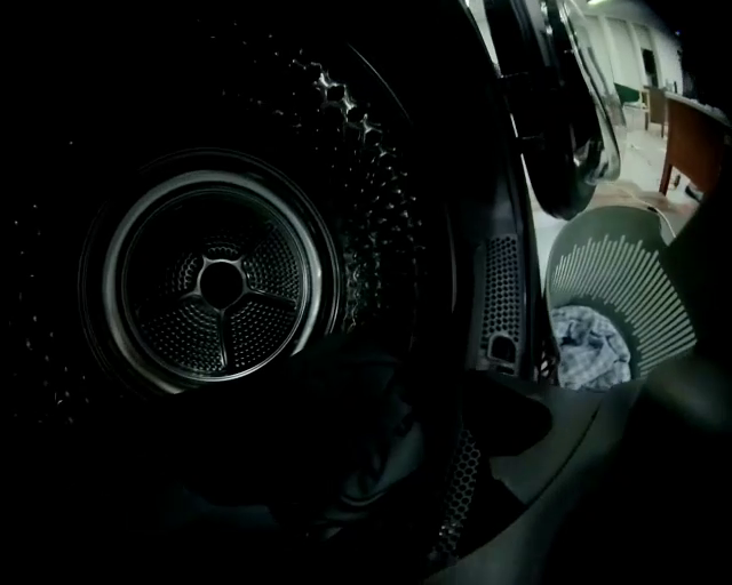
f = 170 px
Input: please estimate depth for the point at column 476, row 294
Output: approximately 16.1 centimetres
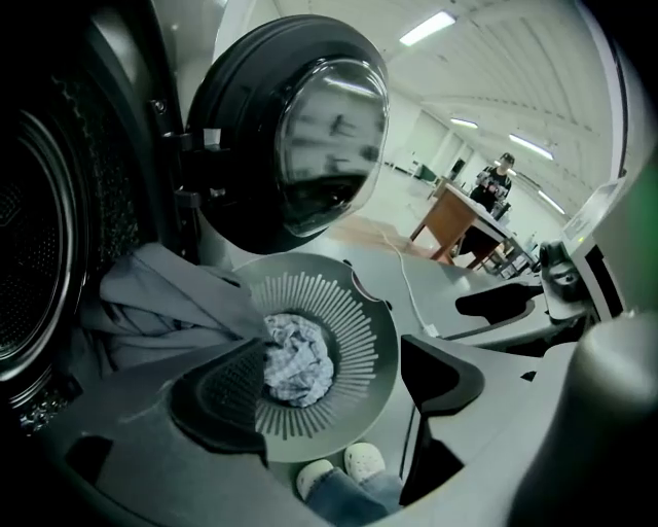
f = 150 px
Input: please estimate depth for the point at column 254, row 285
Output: approximately 31.0 centimetres
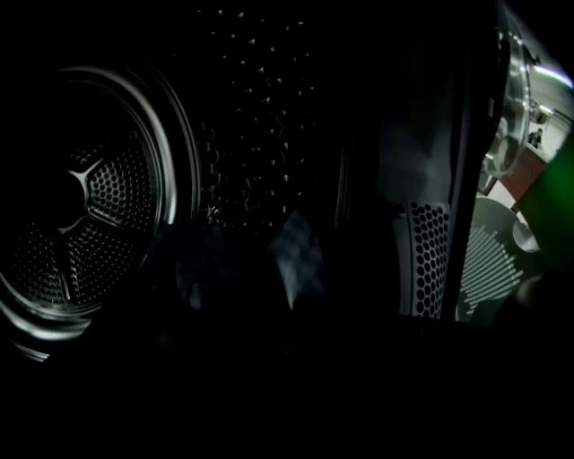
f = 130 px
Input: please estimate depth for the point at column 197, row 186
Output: approximately 28.2 centimetres
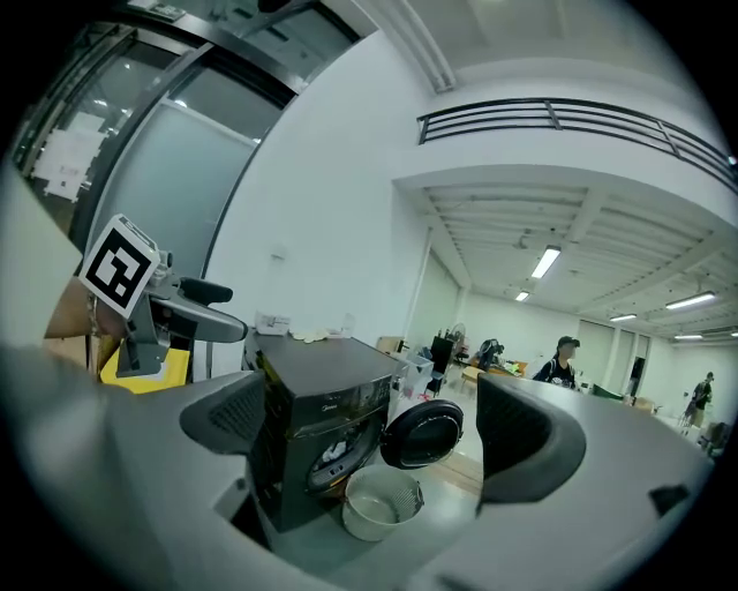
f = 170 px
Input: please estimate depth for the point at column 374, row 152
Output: approximately 138.5 centimetres
